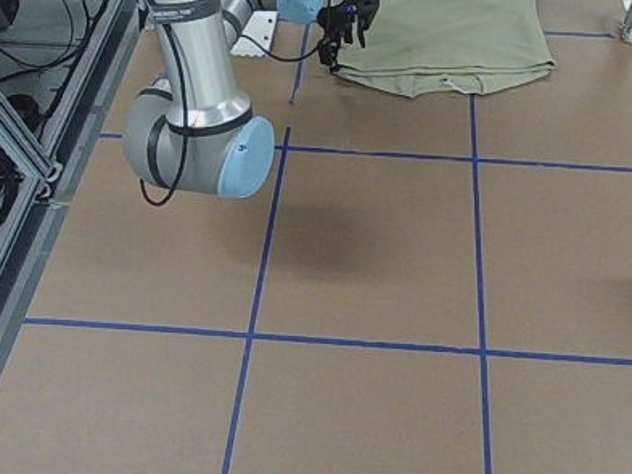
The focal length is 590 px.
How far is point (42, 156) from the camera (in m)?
2.106
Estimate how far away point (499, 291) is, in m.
1.070
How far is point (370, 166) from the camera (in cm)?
122.8
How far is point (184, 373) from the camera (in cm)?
98.4
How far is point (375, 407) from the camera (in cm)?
95.4
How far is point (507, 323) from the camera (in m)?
1.034
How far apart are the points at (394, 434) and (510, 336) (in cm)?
25.7
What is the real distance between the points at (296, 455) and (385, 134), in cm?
64.6
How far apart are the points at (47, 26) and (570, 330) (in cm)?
241.2
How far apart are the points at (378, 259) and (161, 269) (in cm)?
40.0
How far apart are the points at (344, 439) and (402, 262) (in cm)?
32.0
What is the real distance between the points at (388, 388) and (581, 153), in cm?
63.3
